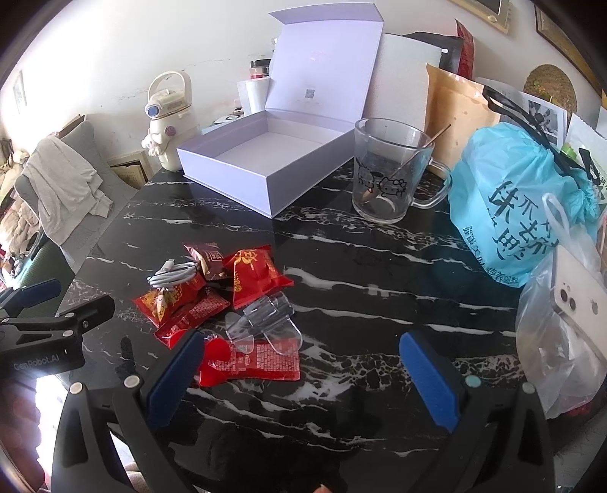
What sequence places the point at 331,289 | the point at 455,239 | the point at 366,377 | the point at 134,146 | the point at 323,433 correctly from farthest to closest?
1. the point at 134,146
2. the point at 455,239
3. the point at 331,289
4. the point at 366,377
5. the point at 323,433

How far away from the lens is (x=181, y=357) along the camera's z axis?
0.08 metres

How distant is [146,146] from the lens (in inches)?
12.58

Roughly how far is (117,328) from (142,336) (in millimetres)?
42

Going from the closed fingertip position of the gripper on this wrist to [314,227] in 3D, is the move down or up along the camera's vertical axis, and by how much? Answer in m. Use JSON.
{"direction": "up", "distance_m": 0.077}

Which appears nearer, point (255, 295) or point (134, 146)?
point (255, 295)

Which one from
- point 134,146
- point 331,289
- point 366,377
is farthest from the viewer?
point 134,146

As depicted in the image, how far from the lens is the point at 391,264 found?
23.2cm

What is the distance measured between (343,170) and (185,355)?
1.133 feet

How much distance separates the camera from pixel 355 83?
301 millimetres

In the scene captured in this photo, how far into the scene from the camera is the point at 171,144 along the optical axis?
320 millimetres

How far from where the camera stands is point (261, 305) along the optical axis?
7.16 inches

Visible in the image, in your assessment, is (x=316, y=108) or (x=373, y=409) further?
(x=316, y=108)

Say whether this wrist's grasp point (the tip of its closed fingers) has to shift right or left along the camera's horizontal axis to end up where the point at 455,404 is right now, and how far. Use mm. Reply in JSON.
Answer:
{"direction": "right", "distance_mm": 49}

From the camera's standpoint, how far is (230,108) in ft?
1.94

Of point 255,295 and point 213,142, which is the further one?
point 213,142

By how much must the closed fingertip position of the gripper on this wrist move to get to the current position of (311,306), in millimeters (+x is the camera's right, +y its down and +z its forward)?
(7, 3, 77)

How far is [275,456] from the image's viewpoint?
12.7 cm

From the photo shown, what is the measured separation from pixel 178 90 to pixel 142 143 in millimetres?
122

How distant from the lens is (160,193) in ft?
1.11

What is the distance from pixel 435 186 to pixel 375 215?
17.0 cm

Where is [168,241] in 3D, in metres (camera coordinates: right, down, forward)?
(-0.172, -0.028, 0.264)

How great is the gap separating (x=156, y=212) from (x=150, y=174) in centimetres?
76.6

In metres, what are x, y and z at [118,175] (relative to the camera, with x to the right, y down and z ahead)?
(-0.880, -0.419, 0.805)

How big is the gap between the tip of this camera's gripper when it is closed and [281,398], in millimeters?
75

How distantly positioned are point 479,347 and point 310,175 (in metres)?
0.29

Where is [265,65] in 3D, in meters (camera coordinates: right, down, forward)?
(-0.093, -0.507, 0.435)
